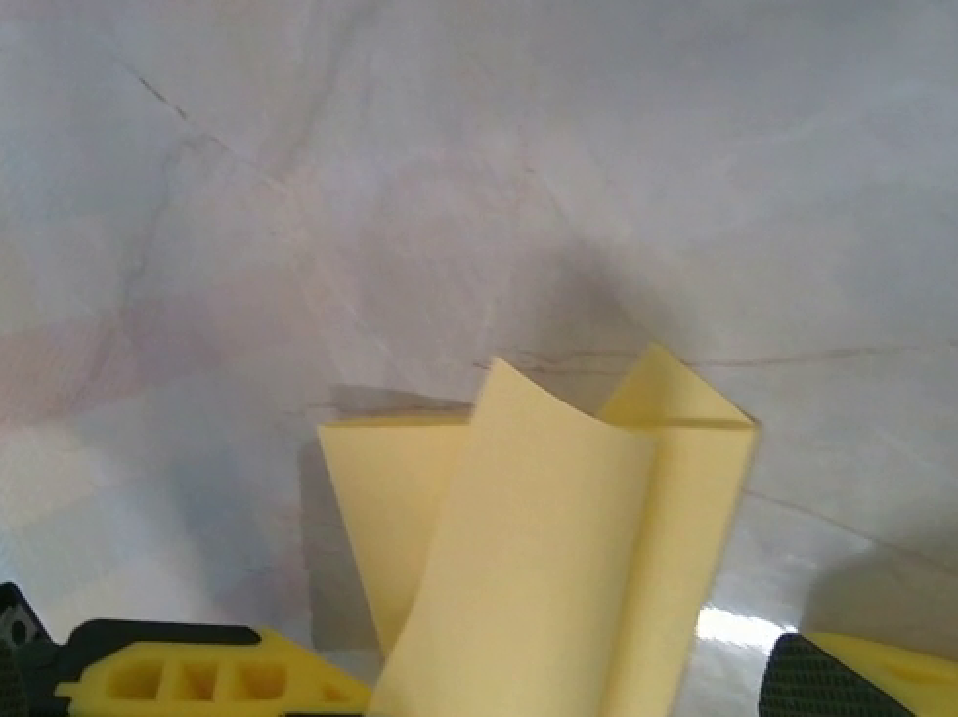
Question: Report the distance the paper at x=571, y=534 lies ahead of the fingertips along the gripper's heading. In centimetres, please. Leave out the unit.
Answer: 1.2

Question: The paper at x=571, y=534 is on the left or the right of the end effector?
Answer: right

